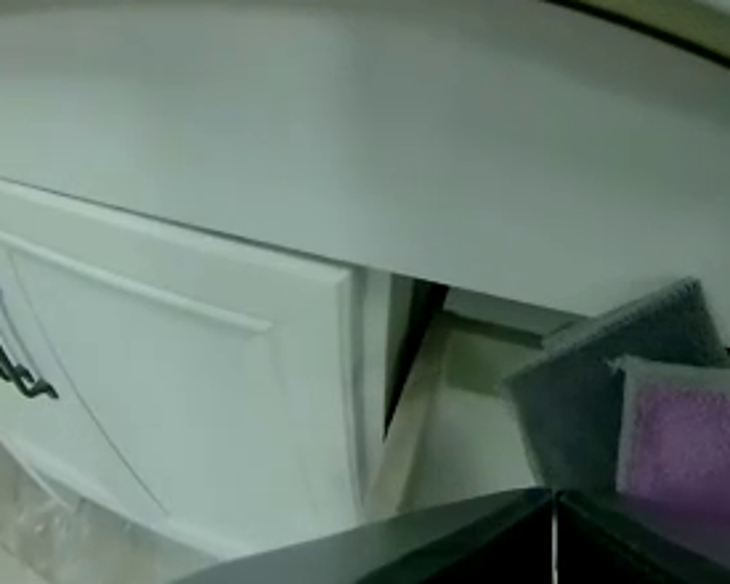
> What's the straight distance from the open drawer near (460, 418) over to the spot at pixel (311, 62)? In cm, please. Leave out the unit.
20.5
> Could you estimate how far the open drawer near (460, 418) is from the camera? In cm, please. Leave out the unit.
24.0
> How far off is the spot at pixel (378, 41) from whoever took this picture? In cm, please. Leave out the unit.
9.7
> What's the depth of the spot at pixel (654, 216) in this frame? In cm, please. Leave out the unit.
9.1
> Compared with the spot at pixel (593, 216), is the spot at pixel (192, 248) farther from the camera? Yes or no?
Yes.
> Any idea how far the spot at pixel (524, 54) is from the spot at pixel (449, 118)? In cm, please. Leave out the unit.
2.5
> distance from camera to the spot at pixel (524, 54)? In cm, please. Leave out the unit.
8.4
